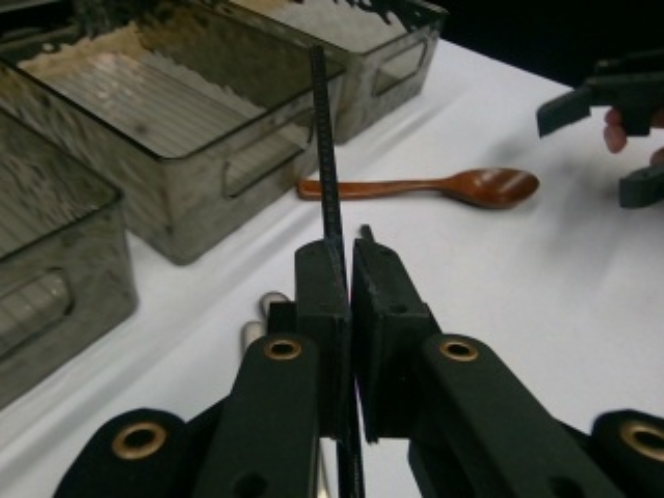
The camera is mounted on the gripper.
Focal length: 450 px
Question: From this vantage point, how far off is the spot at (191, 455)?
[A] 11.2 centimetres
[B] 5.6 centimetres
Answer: B

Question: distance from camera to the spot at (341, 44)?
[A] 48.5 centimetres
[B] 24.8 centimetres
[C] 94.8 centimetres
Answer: A

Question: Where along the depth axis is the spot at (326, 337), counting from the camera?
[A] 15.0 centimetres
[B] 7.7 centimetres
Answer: B

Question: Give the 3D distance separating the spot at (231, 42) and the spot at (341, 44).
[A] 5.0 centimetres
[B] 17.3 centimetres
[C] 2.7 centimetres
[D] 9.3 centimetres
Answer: B

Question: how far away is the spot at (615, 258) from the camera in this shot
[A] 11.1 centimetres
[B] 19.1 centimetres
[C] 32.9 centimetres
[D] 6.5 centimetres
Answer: C

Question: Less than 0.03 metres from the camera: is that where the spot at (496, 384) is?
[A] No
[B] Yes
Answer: A

